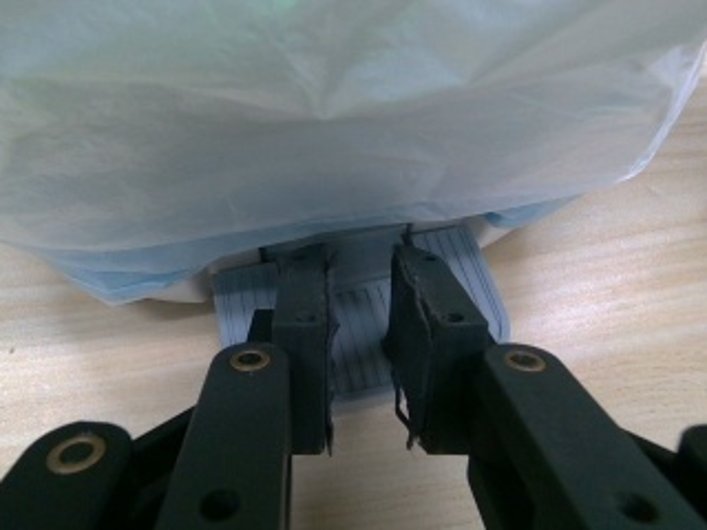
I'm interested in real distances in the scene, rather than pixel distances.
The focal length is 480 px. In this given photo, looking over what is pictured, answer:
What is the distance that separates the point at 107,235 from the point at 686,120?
20.6 cm

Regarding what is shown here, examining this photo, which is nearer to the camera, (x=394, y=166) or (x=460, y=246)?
(x=394, y=166)

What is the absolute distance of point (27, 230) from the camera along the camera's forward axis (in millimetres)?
77

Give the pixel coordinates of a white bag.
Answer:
(294, 133)

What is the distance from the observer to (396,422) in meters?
0.112

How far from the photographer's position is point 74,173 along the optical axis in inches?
2.60

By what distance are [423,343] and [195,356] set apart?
0.226 ft

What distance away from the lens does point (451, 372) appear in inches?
2.98

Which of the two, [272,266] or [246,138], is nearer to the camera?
[246,138]

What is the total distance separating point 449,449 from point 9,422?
0.103 m

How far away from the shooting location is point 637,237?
0.500ft

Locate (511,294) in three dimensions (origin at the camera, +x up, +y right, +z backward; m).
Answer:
(-0.008, 0.044, -0.138)

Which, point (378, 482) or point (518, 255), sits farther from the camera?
point (518, 255)

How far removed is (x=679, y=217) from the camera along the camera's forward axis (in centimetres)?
15.8

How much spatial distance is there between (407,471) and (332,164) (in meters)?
0.071

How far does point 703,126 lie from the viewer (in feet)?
0.614

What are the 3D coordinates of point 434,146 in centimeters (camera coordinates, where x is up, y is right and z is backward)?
(2.0, 1.3, -8.2)

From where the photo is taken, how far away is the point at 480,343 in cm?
7.5
